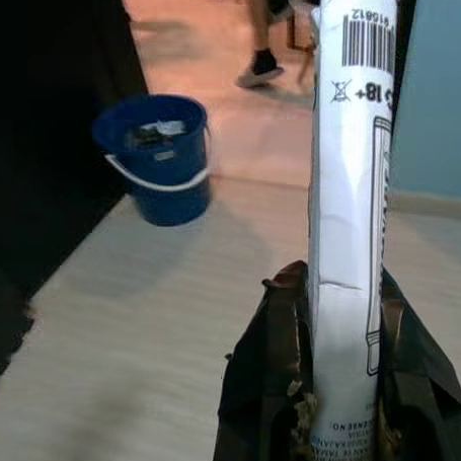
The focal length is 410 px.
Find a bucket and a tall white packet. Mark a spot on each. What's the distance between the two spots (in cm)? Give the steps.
Bucket: at (166, 174), depth ≈ 103.9 cm
Tall white packet: at (355, 19), depth ≈ 6.7 cm
Difference across the image ≈ 33.5 cm
Depth difference = 103.9 − 6.7 = 97.2 cm
Straight-line distance = √(difference across the image² + depth difference²) = √(33.5² + 97.2²) = 102.8 cm
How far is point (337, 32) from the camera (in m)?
0.067
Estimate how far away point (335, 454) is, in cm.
6.9
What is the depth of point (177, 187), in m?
1.072
